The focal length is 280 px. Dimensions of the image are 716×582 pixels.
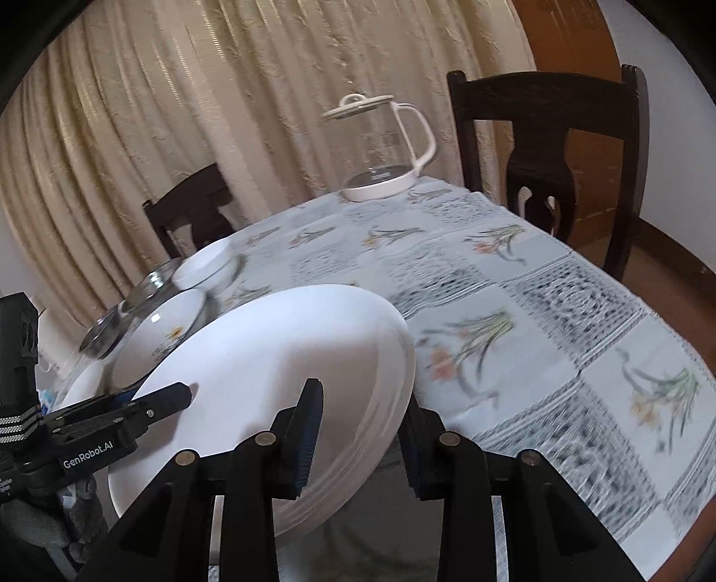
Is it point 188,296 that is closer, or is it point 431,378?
point 431,378

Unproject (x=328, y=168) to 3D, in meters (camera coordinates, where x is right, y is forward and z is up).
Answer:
(-0.098, 0.771, 0.457)

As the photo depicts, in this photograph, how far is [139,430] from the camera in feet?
0.370

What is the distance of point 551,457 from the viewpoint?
0.102 metres

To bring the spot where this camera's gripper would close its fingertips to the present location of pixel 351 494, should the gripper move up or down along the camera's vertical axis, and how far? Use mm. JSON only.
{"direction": "down", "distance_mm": 23}

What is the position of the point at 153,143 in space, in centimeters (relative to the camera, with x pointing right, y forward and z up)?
(-67.4, 57.5, 55.9)

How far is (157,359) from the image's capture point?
0.918 ft

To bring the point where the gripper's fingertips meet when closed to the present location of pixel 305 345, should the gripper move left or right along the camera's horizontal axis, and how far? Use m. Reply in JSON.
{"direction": "left", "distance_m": 0.038}

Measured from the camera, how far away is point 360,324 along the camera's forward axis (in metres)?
0.162

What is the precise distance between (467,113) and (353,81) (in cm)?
36.5

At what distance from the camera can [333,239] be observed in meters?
0.377

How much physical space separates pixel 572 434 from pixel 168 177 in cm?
108.0

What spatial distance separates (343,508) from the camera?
0.120 m

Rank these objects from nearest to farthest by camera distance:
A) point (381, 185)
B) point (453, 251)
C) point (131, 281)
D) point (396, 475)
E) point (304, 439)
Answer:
point (304, 439) → point (396, 475) → point (453, 251) → point (381, 185) → point (131, 281)

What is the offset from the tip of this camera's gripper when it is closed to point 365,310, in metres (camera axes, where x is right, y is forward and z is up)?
(0.002, 0.033, 0.039)

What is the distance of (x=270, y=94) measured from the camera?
554mm

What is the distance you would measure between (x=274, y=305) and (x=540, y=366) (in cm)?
19.1

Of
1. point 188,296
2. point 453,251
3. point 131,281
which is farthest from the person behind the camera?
point 131,281

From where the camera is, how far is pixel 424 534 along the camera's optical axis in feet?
0.321

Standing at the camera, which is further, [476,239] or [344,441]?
[476,239]

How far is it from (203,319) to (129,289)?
88.6 centimetres

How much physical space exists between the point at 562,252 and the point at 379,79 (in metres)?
0.807

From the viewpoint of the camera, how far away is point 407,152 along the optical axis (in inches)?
17.51

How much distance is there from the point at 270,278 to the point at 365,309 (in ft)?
0.733

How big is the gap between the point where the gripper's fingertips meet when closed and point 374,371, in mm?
13

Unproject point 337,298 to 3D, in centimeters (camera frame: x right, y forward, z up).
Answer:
(-1.5, 17.9, 1.1)

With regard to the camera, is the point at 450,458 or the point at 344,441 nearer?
the point at 450,458
